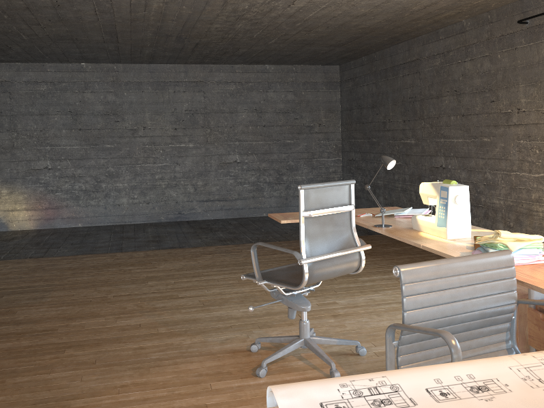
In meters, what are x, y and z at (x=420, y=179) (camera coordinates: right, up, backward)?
(1.92, 0.31, -7.72)

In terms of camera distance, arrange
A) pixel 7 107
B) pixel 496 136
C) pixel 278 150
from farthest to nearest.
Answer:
1. pixel 278 150
2. pixel 7 107
3. pixel 496 136

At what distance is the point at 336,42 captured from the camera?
7.85m

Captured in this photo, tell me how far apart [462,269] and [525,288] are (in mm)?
899

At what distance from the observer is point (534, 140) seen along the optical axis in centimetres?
546

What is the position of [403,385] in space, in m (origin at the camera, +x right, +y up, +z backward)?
(0.27, -0.37, -1.28)

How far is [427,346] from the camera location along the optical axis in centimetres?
196

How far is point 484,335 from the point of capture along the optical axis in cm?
207

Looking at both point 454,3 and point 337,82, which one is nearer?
point 454,3

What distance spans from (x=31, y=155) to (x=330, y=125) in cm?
494

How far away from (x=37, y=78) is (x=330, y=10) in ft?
18.2

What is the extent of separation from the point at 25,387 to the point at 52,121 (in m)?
6.94

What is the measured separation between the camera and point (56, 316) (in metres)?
4.54

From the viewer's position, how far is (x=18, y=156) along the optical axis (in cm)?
943

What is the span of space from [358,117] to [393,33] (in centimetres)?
263

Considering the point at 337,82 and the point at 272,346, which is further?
the point at 337,82

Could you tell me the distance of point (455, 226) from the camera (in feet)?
9.84

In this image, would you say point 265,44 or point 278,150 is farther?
point 278,150

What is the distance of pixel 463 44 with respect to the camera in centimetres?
648

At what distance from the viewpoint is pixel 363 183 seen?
970cm

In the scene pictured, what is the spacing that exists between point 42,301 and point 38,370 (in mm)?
1554

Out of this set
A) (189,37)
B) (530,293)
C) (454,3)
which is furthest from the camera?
(189,37)

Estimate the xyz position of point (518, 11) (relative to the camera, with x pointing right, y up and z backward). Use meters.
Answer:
(2.35, 1.82, -5.50)
